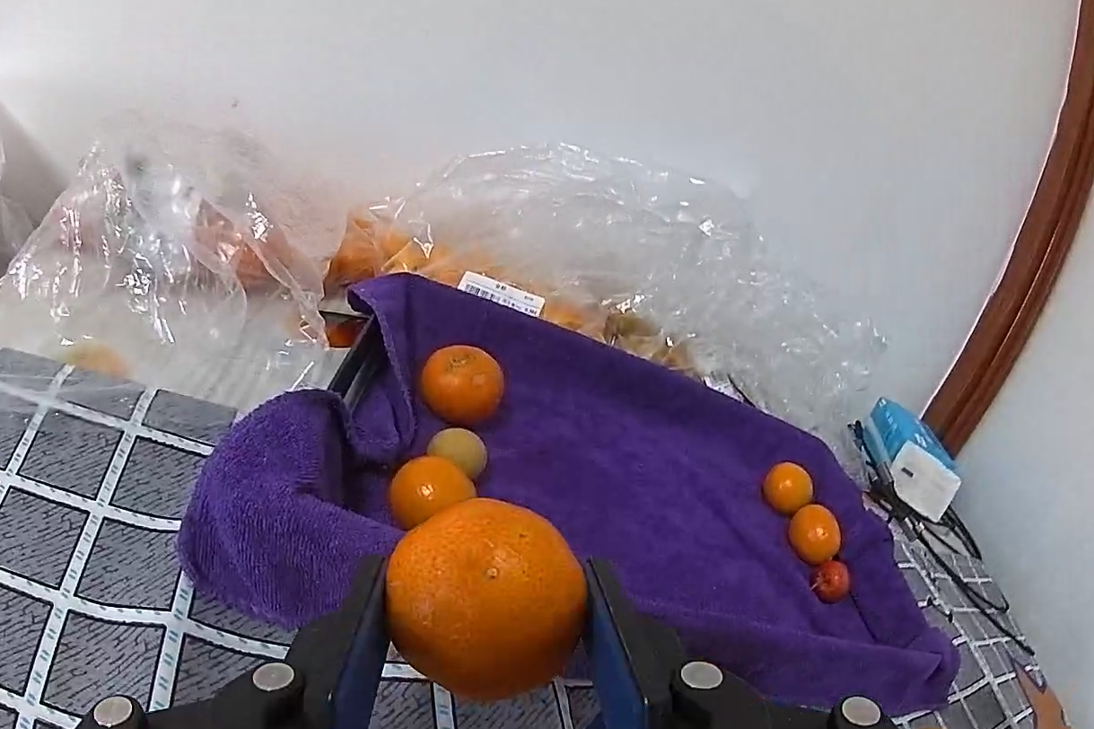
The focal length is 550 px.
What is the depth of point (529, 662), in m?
0.10
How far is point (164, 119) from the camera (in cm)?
35.2
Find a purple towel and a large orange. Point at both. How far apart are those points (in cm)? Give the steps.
Purple towel: at (646, 465), depth ≈ 30.3 cm
Large orange: at (486, 583), depth ≈ 9.9 cm
Difference in the image plane ≈ 9.1 cm
Depth difference = 30.3 - 9.9 = 20.4 cm
Straight-line distance = √(difference in the image plane² + depth difference²) = √(9.1² + 20.4²) = 22.3 cm
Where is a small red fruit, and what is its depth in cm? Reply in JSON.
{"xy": [831, 578], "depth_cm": 25.4}
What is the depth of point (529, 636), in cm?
9.7
